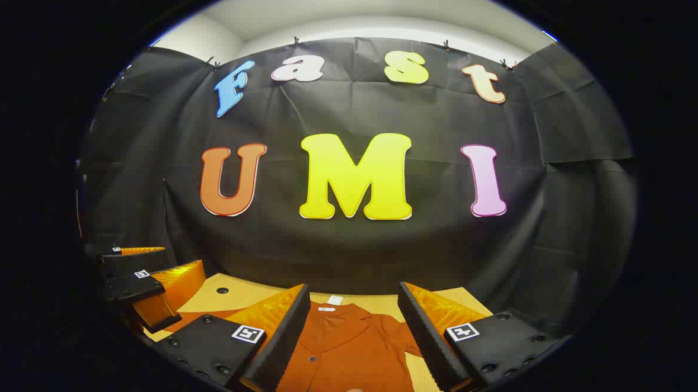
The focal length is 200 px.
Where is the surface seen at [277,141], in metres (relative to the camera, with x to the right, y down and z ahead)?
(-0.256, -0.222, 0.627)

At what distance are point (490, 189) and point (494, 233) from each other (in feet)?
0.651

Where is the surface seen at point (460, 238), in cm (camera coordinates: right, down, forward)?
(39.6, 16.9, 57.9)

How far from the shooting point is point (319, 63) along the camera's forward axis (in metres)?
0.683

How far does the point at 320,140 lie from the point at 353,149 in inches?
4.56

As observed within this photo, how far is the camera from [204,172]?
61.6 cm

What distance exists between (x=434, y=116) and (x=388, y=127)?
208 mm

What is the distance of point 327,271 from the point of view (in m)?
0.624

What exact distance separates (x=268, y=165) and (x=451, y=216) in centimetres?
65.4

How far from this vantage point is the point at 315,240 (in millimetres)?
596

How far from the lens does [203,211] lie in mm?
613

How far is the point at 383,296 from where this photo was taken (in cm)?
62.8

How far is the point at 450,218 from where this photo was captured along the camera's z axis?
568 millimetres

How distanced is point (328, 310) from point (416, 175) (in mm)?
574

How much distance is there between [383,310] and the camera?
1.735ft

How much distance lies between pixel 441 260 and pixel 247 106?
103.6cm

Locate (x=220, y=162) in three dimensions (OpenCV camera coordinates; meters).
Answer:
(-0.505, -0.154, 0.618)

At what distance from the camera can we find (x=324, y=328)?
399 millimetres
